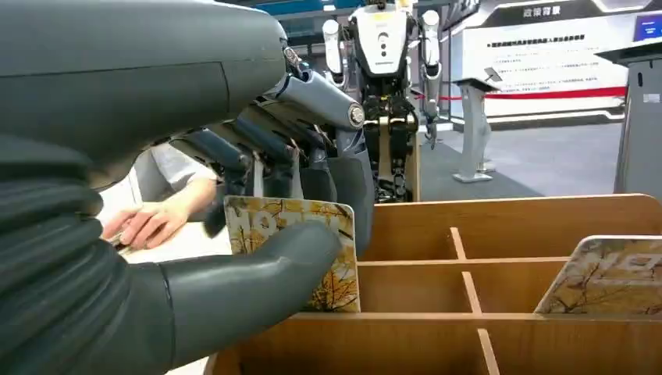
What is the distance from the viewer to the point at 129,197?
1.997 ft

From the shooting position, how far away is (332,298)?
0.127 meters

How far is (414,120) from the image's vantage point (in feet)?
7.201

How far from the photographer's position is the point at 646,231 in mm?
154

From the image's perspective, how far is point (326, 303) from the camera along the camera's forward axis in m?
0.129

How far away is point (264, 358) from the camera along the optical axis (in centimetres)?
13.9
